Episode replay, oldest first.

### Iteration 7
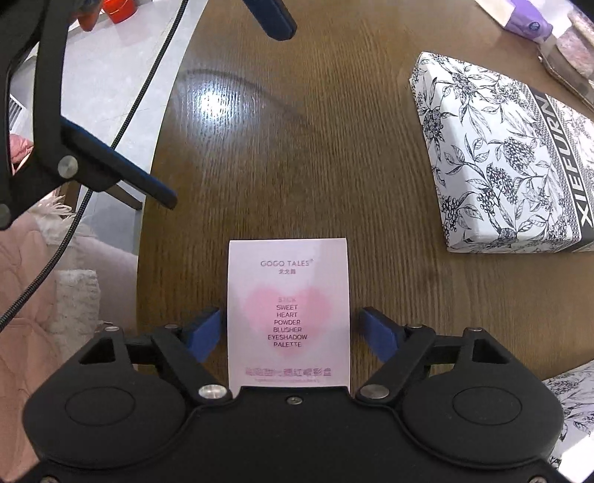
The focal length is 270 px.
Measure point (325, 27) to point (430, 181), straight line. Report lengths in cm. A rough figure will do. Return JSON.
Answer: {"answer_cm": 19}
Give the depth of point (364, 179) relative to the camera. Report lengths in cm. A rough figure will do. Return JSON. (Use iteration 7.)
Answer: {"answer_cm": 17}
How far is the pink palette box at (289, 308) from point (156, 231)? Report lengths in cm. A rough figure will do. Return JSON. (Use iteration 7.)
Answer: {"answer_cm": 11}

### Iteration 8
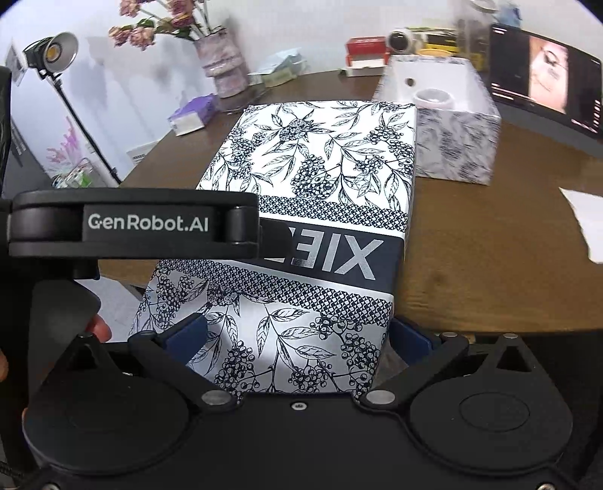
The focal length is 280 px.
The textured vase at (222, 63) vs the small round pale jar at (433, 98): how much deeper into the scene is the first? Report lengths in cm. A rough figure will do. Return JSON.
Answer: {"answer_cm": 29}
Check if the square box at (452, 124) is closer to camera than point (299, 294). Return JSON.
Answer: {"answer": false}
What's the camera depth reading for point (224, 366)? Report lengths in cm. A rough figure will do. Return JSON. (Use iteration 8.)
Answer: {"answer_cm": 12}
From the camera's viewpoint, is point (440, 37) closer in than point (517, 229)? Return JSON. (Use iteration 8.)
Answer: {"answer": false}
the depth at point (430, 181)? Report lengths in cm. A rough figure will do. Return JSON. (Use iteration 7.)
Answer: {"answer_cm": 17}
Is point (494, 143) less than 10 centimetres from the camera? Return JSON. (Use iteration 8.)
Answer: {"answer": false}
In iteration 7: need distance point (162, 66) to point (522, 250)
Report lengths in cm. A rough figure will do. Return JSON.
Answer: {"answer_cm": 170}
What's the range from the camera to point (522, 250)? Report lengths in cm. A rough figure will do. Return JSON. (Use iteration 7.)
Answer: {"answer_cm": 15}
